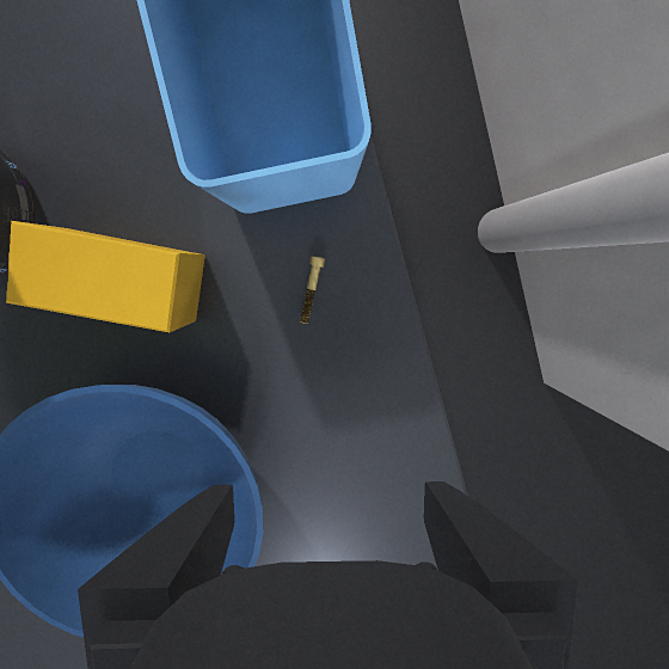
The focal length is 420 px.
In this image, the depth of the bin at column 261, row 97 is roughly 8.1 inches.
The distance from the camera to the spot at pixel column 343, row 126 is 8.1 inches.
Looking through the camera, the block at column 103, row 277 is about 7.2 inches away.
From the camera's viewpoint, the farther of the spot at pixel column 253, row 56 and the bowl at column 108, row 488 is the bowl at column 108, row 488.
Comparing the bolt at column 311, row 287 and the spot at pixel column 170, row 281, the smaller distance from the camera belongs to the spot at pixel column 170, row 281.
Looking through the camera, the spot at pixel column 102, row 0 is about 7.9 inches away.
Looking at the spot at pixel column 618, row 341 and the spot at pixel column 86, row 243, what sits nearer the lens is the spot at pixel column 86, row 243.
